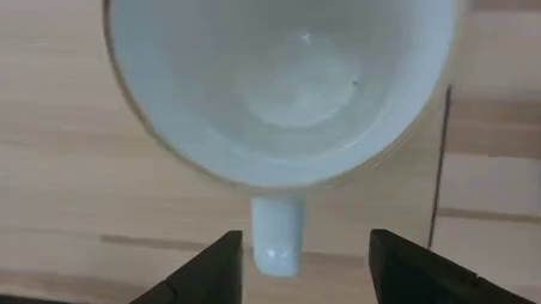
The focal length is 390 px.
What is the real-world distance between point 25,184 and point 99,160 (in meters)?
0.057

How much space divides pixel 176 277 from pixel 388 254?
0.158 feet

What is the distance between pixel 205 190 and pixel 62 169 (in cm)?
9.3

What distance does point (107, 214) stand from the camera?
0.809 ft

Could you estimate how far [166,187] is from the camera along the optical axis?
23.8cm

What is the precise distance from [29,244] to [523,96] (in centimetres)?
33.3

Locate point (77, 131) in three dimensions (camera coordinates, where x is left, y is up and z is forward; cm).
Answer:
(11.9, 1.3, 23.9)

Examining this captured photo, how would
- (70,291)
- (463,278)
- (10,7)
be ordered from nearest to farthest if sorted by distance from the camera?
1. (463,278)
2. (10,7)
3. (70,291)

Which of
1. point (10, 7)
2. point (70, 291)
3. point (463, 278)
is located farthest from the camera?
point (70, 291)

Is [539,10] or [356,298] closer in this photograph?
[539,10]

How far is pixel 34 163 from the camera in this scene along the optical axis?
246 millimetres

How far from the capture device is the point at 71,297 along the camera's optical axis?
267mm

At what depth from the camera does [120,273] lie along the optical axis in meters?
0.257

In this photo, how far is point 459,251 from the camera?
9.75 inches

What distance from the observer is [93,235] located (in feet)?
0.827

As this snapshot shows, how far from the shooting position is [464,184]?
9.49 inches

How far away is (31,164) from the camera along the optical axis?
0.247 meters

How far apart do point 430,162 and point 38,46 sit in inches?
9.68

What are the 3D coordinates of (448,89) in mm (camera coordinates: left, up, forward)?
(-107, 38, 237)

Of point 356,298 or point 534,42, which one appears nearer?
point 534,42

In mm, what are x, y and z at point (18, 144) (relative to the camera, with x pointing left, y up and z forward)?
(160, 5, 245)

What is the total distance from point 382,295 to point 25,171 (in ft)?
0.796
